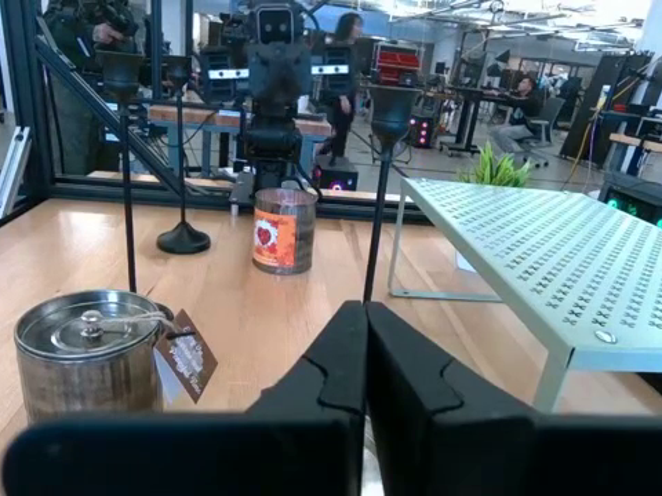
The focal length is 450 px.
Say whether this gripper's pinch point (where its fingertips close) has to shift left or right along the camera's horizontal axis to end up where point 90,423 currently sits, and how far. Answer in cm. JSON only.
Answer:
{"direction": "left", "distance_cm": 2.7}

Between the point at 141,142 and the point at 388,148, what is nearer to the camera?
the point at 388,148

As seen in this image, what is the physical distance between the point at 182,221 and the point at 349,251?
23.1 cm

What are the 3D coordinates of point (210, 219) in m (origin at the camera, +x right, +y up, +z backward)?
(-0.188, 0.044, -0.696)

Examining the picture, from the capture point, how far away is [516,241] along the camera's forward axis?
1.097 feet

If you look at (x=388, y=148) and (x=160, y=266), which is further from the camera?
(x=160, y=266)

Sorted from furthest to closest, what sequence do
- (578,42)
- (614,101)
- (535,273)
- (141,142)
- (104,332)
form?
(578,42) → (614,101) → (141,142) → (535,273) → (104,332)

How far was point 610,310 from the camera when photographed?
242 millimetres

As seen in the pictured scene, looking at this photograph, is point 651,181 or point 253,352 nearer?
point 253,352

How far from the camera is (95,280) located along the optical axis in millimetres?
481

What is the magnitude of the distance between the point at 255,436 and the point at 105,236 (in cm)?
62.8

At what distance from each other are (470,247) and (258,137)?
17.94 inches

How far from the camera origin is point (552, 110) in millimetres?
4427

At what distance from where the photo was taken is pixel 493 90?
4.42 metres

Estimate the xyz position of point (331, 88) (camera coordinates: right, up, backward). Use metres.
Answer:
(0.001, 0.205, -0.575)

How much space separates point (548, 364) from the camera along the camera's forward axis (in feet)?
0.73

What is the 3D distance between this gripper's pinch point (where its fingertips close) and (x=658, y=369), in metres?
0.19

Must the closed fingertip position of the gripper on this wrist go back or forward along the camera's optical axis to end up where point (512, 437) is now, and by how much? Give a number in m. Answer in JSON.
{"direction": "back", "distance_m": 0.068}

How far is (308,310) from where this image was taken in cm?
47.4

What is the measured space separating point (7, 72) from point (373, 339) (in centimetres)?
78.2

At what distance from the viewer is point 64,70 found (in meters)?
0.64

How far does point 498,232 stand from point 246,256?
0.33 m

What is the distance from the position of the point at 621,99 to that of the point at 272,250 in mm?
4295

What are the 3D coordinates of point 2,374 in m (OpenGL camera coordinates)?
(-0.248, -0.095, -0.332)

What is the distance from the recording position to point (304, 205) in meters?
0.52

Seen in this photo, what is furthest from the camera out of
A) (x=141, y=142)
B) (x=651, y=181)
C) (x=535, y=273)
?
(x=651, y=181)

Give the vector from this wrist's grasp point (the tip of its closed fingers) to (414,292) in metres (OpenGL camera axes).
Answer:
(0.091, -0.035, -0.429)
